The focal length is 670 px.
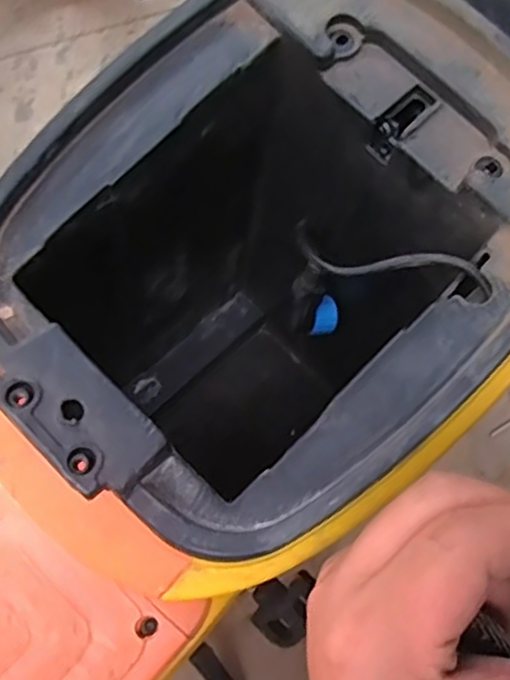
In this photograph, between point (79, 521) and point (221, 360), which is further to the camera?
point (221, 360)

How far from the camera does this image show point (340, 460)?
0.322 metres

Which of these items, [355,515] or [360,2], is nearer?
[355,515]

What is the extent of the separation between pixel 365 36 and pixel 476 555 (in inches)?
11.63

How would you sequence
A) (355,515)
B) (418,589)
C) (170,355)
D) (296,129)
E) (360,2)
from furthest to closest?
(170,355) > (296,129) > (360,2) > (355,515) > (418,589)

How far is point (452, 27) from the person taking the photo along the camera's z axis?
357mm

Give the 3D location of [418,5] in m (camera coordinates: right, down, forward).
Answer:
(0.090, -0.183, 0.362)

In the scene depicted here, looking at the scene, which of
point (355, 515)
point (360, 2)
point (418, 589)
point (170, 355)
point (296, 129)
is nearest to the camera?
point (418, 589)

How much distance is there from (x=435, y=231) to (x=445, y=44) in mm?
101

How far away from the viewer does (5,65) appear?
1.329 meters

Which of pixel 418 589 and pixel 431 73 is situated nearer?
pixel 418 589

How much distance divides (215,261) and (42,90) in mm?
891

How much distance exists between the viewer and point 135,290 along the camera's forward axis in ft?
1.580

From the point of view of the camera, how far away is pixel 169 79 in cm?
36.5

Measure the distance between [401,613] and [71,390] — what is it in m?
0.196

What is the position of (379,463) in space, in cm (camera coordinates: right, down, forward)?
(5.8, 5.7, 30.8)

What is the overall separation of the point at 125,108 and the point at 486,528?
11.33 inches

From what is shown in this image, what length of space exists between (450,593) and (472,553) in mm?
12

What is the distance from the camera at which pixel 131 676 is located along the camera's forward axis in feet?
1.931

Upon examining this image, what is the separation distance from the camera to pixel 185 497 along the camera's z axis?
1.061ft

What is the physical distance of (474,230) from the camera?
0.351 m

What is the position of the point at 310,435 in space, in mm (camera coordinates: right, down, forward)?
(27, 46, 324)

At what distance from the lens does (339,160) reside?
1.328 ft
